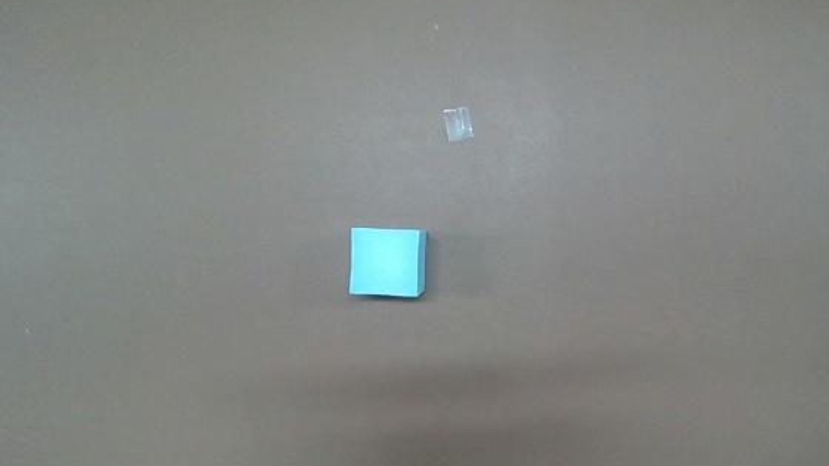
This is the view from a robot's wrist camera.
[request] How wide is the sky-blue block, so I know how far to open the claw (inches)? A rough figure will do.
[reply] approximately 3 in
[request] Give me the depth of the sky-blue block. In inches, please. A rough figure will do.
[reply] approximately 21 in
